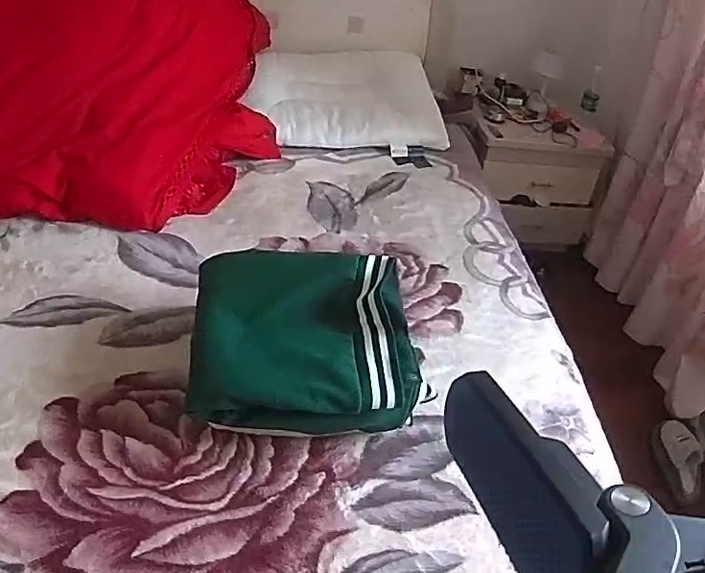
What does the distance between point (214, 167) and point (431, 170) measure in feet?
1.676

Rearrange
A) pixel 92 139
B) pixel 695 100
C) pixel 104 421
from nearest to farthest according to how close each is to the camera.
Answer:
pixel 104 421 < pixel 92 139 < pixel 695 100

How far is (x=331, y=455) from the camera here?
786 mm

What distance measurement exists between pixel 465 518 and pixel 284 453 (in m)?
0.269

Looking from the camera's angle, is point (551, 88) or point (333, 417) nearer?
point (333, 417)

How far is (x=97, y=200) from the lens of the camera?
1.005 metres

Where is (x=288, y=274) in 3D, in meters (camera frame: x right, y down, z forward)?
(-0.101, -0.020, 0.914)

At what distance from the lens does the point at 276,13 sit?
5.101 feet

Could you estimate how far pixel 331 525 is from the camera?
0.711 meters

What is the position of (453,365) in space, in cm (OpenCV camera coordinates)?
(16.5, 12.6, 92.5)

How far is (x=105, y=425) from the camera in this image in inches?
28.69

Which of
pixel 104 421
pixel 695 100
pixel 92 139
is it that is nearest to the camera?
pixel 104 421

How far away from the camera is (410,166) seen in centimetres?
135.3

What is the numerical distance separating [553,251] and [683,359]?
69.6 centimetres

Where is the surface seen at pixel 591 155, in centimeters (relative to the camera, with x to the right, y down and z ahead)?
(88.1, -42.7, 194.9)

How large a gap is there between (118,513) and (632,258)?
200.2cm

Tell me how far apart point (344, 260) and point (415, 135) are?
1.826ft

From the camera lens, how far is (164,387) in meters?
0.800

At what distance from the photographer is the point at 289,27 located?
1.587 meters

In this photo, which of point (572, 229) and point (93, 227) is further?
point (572, 229)

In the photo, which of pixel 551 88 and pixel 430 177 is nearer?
pixel 430 177

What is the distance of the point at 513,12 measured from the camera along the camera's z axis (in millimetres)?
1765

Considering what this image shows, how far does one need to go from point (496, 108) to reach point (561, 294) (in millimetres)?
723
